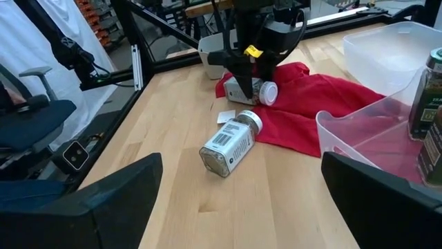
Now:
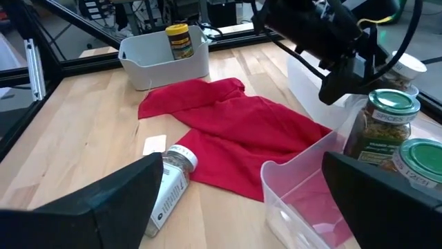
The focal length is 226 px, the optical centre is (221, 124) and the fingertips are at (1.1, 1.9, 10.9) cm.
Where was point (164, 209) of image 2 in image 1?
[234, 156]
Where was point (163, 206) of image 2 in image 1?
[234, 153]
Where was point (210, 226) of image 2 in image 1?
[272, 172]
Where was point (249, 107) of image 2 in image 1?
[310, 84]
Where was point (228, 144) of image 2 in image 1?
[290, 114]
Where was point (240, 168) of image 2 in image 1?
[300, 131]
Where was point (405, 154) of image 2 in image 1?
out of view
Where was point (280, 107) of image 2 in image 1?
[339, 80]
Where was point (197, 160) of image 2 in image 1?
[262, 125]
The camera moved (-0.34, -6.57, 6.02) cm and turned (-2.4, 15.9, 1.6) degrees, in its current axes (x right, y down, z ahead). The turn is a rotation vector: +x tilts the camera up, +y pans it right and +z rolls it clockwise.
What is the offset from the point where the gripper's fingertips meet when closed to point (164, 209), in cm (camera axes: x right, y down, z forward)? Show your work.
Match in image 1: (234, 156)
Lens distortion: small
Corrected for the turn = (234, 156) rotated by (2.4, -15.9, -1.6) degrees = (171, 147)
Disparity in y = 147 − 209 = -62 px
Pixels from centre = 147 − 124 = 23 px
Depth = (focal length × move down − pixels from centre × move ahead) ÷ disparity = (226 × (-6.57) − 23 × 6.02) ÷ (-62) = (-1484.82 − 138.46) ÷ (-62) = -1623.28 ÷ (-62) = 26.2 cm
Right of the camera = (x − centre x) × depth ÷ focal length = (164 − 221) × 26.2 ÷ 226 = -6.6 cm
Down from the camera = (y − centre y) × depth ÷ focal length = (209 − 124) × 26.2 ÷ 226 = 9.9 cm
From the fingertips = (right, down, depth) − fingertips = (-6.6, 9.9, 26.2) − (1.1, 1.9, 10.9) = (-7.7, 8.0, 15.3) cm
Would the fingertips close on that exact spot? no
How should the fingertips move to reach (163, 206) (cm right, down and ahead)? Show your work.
Match in image 1: (234, 153)
Lens distortion: small
Corrected for the turn = (234, 153) rotated by (2.4, -15.9, -1.6) degrees = (171, 144)
Disparity in y = 144 − 206 = -62 px
Pixels from centre = 144 − 124 = 20 px
Depth = (focal length × move down − pixels from centre × move ahead) ÷ disparity = (226 × (-6.57) − 20 × 6.02) ÷ (-62) = (-1484.82 − 120.4) ÷ (-62) = -1605.22 ÷ (-62) = 25.9 cm
Right of the camera = (x − centre x) × depth ÷ focal length = (163 − 221) × 25.9 ÷ 226 = -6.6 cm
Down from the camera = (y − centre y) × depth ÷ focal length = (206 − 124) × 25.9 ÷ 226 = 9.4 cm
From the fingertips = (right, down, depth) − fingertips = (-6.6, 9.4, 25.9) − (1.1, 1.9, 10.9) = (-7.7, 7.5, 15.0) cm
Would the fingertips close on that exact spot? no
